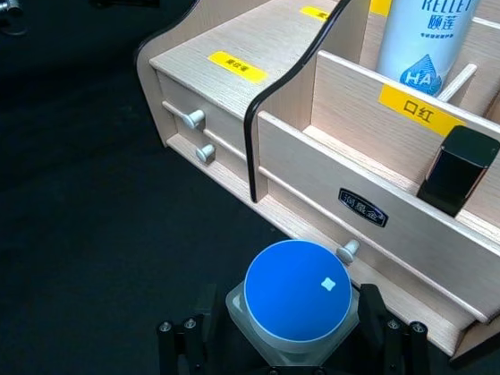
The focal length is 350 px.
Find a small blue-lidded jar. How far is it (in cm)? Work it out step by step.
Pixel: (299, 291)
Edges: (255, 348), (337, 256)
Span in pixels = sqrt((337 - 255)^2 + (348 - 256)^2) = 123 px
Actual span ≈ 6.6 cm
Distance = focal length * actual span / span in pixels = 350 * 6.6 / 123 = 18.8 cm
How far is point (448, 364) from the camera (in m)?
0.200
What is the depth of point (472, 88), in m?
0.229
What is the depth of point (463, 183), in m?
0.147
